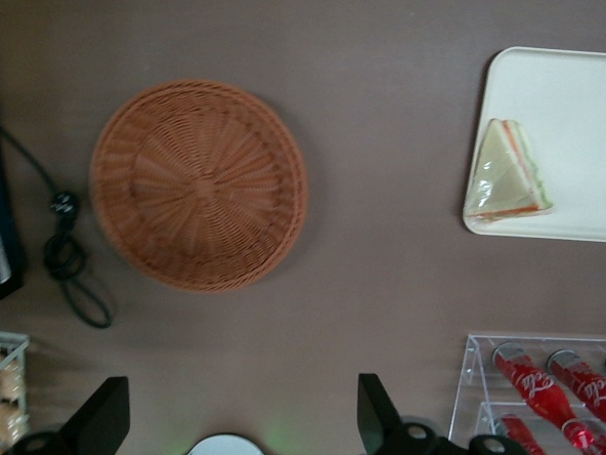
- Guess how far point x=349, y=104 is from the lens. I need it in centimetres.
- 56.3 cm.
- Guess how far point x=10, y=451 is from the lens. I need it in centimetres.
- 9.5 cm.
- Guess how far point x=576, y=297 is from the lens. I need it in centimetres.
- 64.0 cm.
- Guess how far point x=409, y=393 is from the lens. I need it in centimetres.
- 68.2 cm.
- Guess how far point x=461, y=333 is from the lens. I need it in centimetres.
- 65.5 cm.
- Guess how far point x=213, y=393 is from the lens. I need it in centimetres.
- 68.0 cm.
